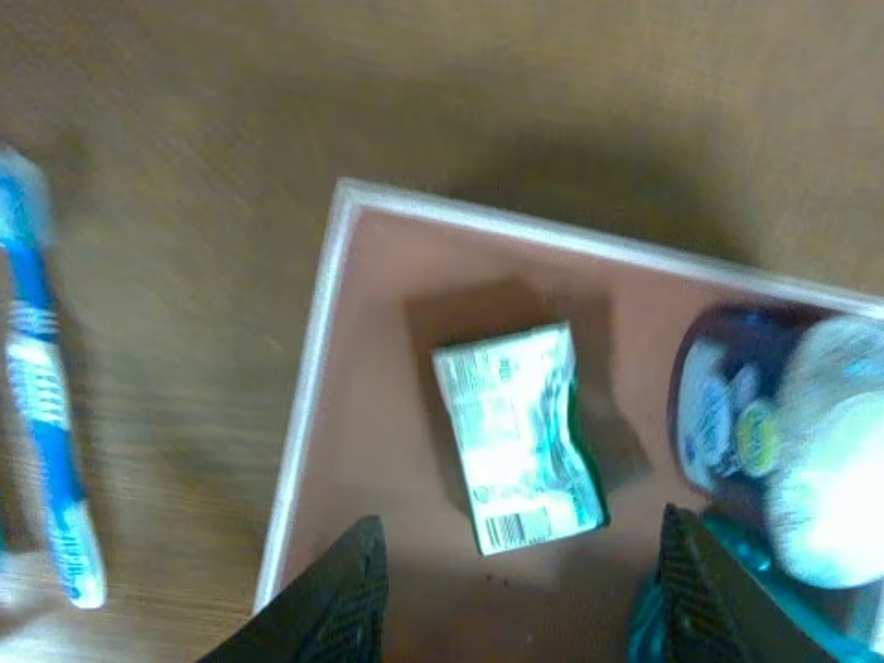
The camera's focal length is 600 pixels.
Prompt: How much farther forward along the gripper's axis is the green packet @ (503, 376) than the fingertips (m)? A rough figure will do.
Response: 0.13

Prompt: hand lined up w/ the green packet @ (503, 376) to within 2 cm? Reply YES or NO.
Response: NO

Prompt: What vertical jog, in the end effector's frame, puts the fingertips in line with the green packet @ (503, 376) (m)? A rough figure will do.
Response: 0.04 down

